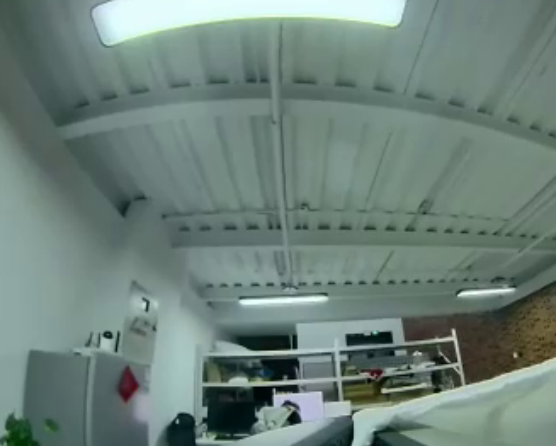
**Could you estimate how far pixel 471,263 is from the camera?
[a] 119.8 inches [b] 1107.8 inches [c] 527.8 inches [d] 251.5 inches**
a

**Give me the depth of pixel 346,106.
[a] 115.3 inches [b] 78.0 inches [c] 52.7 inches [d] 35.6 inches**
c

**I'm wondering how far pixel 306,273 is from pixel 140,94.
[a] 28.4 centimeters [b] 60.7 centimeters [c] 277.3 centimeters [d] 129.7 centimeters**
c

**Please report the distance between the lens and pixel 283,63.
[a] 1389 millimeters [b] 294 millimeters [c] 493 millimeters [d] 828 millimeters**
a

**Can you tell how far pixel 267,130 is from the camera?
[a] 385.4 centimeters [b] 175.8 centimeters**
b

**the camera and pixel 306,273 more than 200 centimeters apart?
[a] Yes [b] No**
a

